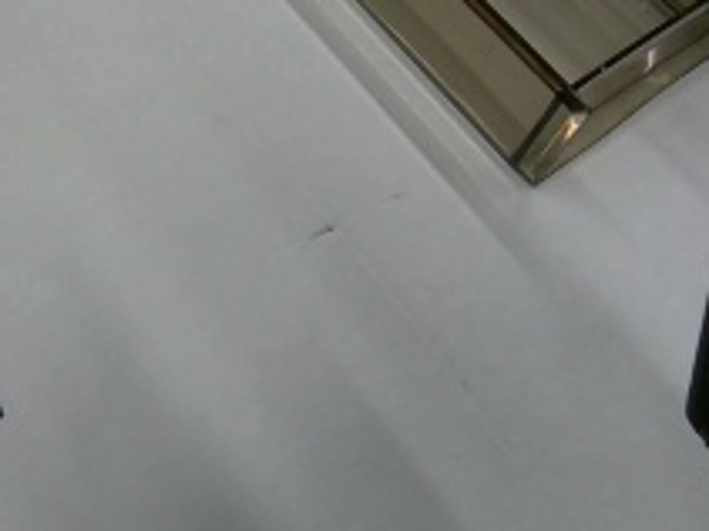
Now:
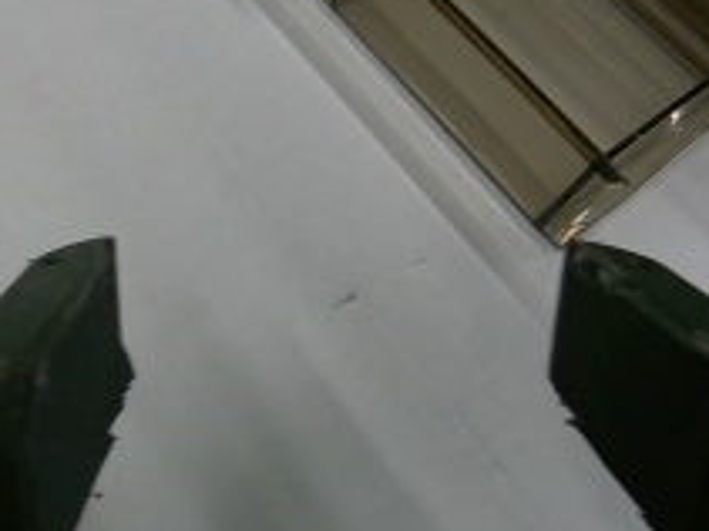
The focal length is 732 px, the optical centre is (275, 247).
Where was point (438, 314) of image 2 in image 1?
[413, 245]
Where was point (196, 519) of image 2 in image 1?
[175, 429]
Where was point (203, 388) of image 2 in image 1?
[184, 310]
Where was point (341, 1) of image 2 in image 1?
out of view
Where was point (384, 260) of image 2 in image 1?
[362, 194]
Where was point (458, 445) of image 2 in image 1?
[428, 366]
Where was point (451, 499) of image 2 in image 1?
[420, 416]
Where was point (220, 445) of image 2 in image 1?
[199, 362]
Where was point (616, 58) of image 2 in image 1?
[598, 6]
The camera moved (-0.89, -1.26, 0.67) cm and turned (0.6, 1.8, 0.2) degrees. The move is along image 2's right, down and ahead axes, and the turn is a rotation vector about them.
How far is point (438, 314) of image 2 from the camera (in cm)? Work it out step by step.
In image 1: (413, 245)
Lens distortion: small
With the camera's turn undone = (413, 245) rotated by (-0.6, -1.8, -0.2) degrees = (389, 252)
Parallax in y = 252 − 314 = -62 px
Pixels from centre = 252 − 247 = 5 px
Depth = (focal length × move down − pixels from centre × move ahead) ÷ parallax = (732 × (-1.26) − 5 × 0.67) ÷ (-62) = (-922.32 − 3.35) ÷ (-62) = -925.67 ÷ (-62) = 14.9 cm
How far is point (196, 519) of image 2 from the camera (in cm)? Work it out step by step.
In image 1: (175, 429)
Lens distortion: small
With the camera's turn undone = (175, 429) rotated by (-0.6, -1.8, -0.2) degrees = (152, 438)
Parallax in y = 438 − 519 = -81 px
Pixels from centre = 438 − 247 = 191 px
Depth = (focal length × move down − pixels from centre × move ahead) ÷ parallax = (732 × (-1.26) − 191 × 0.67) ÷ (-81) = (-922.32 − 127.97) ÷ (-81) = -1050.29 ÷ (-81) = 13.0 cm
